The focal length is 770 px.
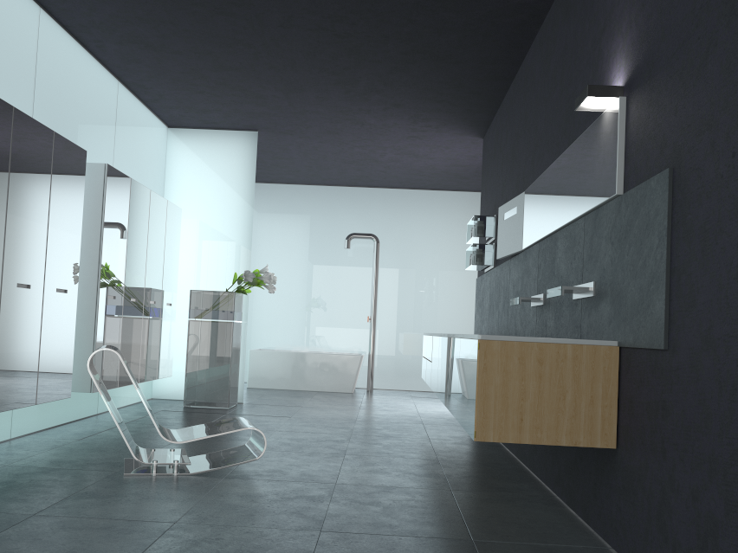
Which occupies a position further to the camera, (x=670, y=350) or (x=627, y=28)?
(x=627, y=28)

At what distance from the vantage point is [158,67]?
326 inches

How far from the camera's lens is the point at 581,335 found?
187 inches

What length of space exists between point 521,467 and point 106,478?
3290mm

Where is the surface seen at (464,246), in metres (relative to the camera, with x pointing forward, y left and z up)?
(14.38, -1.79, 0.56)

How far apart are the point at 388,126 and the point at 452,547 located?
718 centimetres

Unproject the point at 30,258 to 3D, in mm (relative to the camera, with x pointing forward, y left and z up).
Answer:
(5889, 2606, 140)

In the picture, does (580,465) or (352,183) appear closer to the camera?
(580,465)

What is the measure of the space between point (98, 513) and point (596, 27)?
414 cm

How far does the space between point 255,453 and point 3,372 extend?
75.7 inches

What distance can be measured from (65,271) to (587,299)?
4348mm

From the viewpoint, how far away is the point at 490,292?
29.4ft

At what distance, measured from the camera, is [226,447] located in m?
6.65

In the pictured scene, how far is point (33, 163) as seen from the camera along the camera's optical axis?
5877 millimetres

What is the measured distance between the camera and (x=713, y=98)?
3.03m

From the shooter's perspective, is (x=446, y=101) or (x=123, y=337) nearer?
(x=123, y=337)

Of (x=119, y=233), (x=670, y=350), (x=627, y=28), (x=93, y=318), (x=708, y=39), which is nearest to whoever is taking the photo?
(x=708, y=39)

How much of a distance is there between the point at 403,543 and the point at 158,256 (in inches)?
242

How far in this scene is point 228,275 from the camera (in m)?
10.6

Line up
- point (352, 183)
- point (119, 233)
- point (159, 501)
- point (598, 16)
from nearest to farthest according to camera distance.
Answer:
point (159, 501)
point (598, 16)
point (119, 233)
point (352, 183)

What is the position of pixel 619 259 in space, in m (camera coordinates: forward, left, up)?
(4.06, -1.32, 0.09)

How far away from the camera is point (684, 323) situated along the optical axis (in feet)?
10.5

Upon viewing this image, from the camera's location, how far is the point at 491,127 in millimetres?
9787
